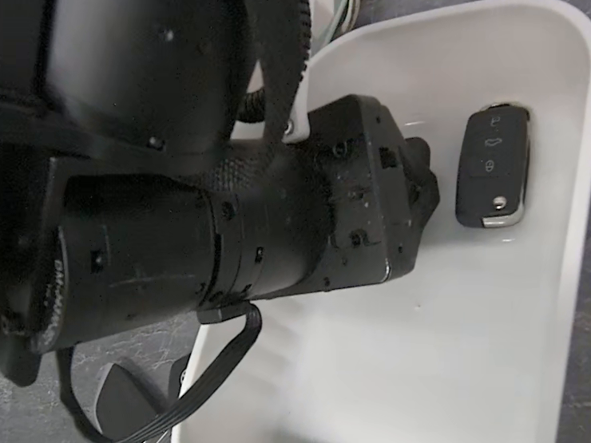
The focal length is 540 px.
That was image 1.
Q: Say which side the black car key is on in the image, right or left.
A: Right.
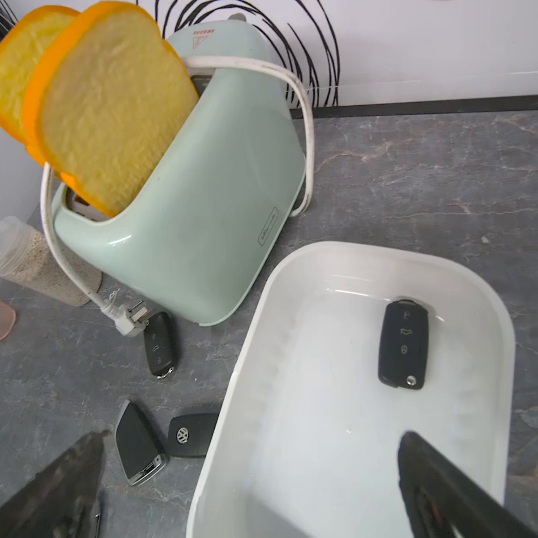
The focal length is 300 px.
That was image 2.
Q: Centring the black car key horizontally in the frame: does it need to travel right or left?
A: Left.
